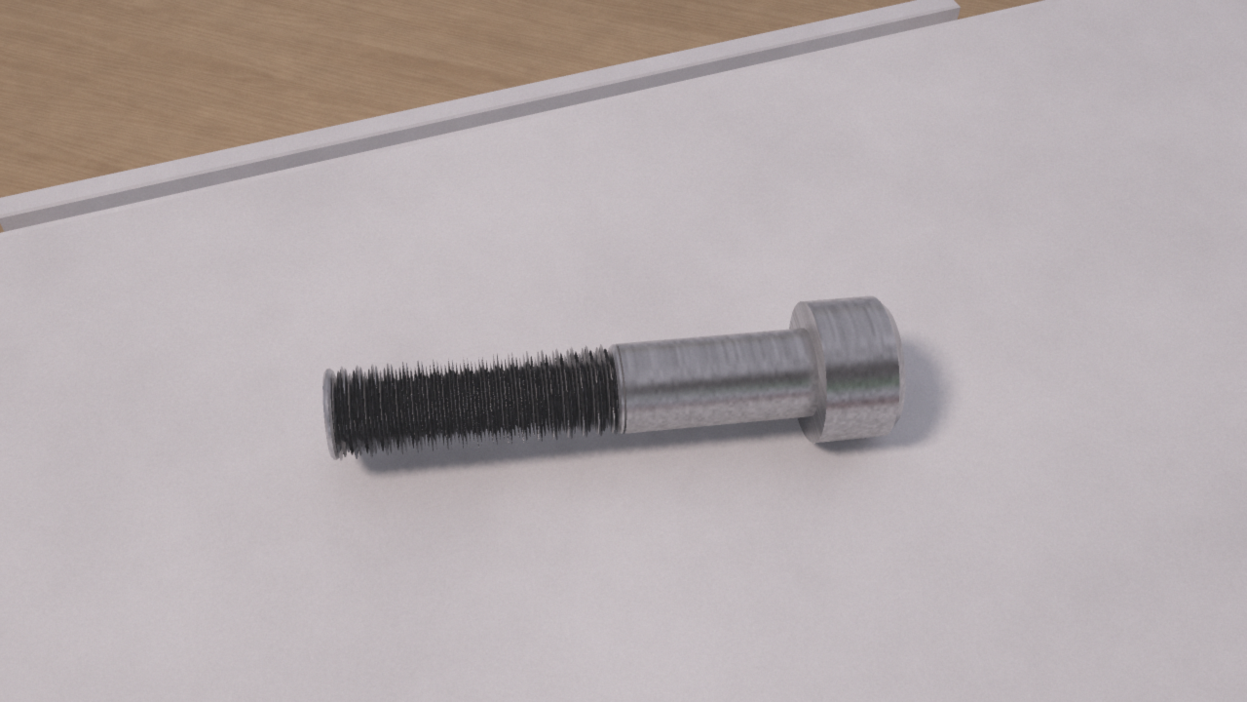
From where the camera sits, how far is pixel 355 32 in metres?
2.777

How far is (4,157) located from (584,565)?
2.531 m

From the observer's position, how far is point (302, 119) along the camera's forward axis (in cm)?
257.7

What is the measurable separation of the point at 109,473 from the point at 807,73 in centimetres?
22.2

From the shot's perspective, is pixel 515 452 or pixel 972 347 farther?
pixel 972 347

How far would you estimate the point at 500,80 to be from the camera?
8.805 feet

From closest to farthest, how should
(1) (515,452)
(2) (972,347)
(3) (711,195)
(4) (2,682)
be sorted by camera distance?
(4) (2,682)
(1) (515,452)
(2) (972,347)
(3) (711,195)

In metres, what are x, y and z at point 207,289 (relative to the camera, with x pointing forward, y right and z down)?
(0.315, -0.101, -0.015)

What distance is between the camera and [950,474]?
28.5cm

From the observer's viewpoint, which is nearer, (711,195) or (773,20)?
(711,195)

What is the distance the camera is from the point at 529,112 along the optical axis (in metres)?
0.570

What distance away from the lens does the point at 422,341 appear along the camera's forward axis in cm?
30.6

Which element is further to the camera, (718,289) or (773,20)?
(773,20)

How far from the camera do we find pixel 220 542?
0.267m

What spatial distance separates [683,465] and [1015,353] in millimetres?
88

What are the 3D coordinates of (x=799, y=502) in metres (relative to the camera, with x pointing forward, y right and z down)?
(0.279, 0.038, 0.033)

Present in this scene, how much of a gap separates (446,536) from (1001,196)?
0.177 m

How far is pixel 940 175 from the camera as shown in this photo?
35.2 cm

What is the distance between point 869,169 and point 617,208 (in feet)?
0.233

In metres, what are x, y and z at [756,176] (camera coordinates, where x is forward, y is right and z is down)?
(0.349, 0.036, -0.047)

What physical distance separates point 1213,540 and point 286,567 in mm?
194

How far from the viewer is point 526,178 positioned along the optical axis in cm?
34.6

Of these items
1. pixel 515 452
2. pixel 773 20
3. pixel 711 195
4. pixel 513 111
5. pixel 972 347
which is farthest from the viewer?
pixel 773 20
